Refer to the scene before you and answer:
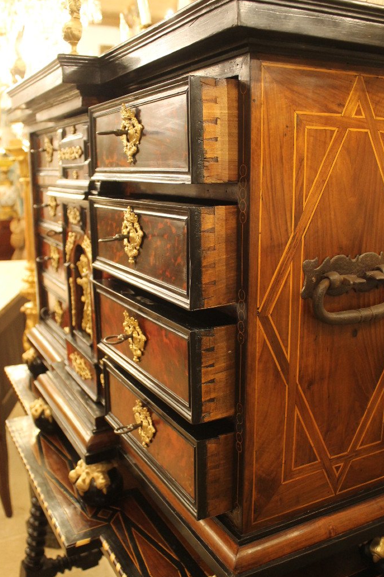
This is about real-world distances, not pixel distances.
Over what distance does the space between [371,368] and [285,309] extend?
0.77 feet

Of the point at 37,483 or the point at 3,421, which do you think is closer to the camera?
the point at 37,483

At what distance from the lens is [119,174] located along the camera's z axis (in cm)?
106

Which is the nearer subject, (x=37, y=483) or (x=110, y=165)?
(x=110, y=165)

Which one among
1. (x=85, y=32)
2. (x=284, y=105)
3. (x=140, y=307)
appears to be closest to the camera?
(x=284, y=105)

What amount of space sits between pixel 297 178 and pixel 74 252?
0.85m

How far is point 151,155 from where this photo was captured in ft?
3.01

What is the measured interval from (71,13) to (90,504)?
117 centimetres

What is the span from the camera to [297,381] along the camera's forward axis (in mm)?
872

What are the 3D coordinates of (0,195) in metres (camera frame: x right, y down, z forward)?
(-1.66, -0.80, 4.76)

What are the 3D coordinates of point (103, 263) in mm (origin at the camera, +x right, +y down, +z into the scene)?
(-187, -53, 1157)

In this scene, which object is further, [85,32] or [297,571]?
[85,32]

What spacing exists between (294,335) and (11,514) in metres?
2.05

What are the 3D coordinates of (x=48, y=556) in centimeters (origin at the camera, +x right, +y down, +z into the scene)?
(-56, 104, 213)

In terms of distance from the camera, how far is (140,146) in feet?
3.15

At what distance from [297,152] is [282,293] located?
209 millimetres

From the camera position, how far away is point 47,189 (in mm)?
1816

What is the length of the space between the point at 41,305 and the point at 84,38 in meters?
5.17

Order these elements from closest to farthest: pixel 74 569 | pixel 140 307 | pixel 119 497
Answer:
pixel 140 307 < pixel 119 497 < pixel 74 569

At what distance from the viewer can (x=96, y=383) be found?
4.51ft

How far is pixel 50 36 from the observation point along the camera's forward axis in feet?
7.47

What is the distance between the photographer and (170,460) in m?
0.95

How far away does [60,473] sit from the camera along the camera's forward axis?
146 centimetres
